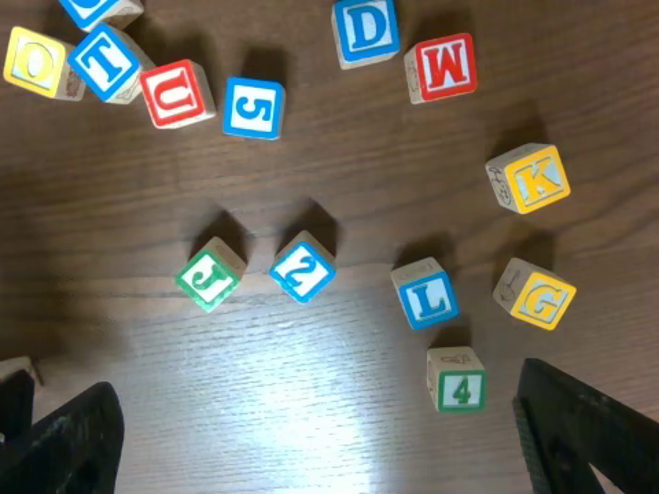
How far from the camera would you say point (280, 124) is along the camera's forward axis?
10.06 inches

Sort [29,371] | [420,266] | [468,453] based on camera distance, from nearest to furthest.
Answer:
[420,266] < [29,371] < [468,453]

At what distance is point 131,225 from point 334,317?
14.8 centimetres

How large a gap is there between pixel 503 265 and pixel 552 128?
9.0 cm

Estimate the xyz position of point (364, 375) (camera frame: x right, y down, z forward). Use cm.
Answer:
(2.4, 9.1, 31.7)

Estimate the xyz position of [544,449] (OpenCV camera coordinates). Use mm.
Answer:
(41, 39, 88)

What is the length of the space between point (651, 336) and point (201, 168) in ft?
1.058

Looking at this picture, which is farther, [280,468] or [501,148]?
[280,468]

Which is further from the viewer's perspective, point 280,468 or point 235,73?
point 280,468

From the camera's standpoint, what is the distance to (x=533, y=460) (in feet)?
0.300

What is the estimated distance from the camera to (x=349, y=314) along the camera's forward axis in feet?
1.000

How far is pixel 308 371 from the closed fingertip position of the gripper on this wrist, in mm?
228

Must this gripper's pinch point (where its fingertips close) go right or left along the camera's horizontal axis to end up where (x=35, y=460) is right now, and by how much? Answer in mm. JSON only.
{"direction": "left", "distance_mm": 39}

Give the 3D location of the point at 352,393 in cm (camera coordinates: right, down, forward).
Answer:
(1.6, 10.5, 32.1)

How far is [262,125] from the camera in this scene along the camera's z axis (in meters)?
0.242

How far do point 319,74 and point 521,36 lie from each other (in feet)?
0.391

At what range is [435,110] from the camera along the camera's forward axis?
272 millimetres

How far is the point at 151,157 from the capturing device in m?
0.274

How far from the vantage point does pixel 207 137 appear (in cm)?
27.2

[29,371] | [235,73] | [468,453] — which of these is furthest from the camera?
[468,453]

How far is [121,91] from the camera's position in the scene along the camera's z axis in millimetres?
239

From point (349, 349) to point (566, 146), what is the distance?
190mm

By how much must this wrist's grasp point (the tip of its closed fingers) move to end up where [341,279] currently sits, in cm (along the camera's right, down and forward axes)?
(1.3, -1.3, 20.3)

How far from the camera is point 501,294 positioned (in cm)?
29.0

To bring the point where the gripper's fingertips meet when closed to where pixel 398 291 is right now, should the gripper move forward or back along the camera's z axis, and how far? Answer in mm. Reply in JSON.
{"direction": "forward", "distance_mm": 180}

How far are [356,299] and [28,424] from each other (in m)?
0.231

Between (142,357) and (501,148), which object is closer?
(501,148)
